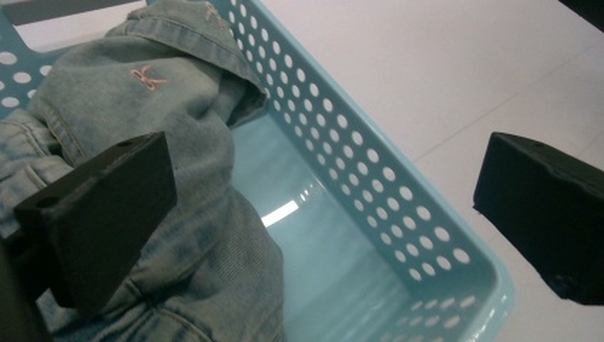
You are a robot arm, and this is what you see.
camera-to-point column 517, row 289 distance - 24.2 cm
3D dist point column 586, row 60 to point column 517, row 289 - 39.1 cm
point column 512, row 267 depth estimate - 25.1 cm
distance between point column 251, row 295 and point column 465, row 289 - 11.6 cm
